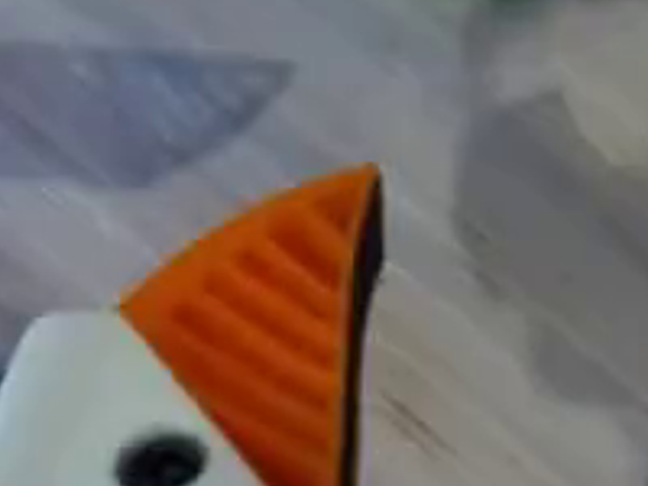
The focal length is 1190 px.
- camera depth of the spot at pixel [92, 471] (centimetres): 12
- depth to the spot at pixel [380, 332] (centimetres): 39
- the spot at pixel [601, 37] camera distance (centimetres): 34
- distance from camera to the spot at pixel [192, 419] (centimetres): 12
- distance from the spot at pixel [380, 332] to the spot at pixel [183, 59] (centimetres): 11
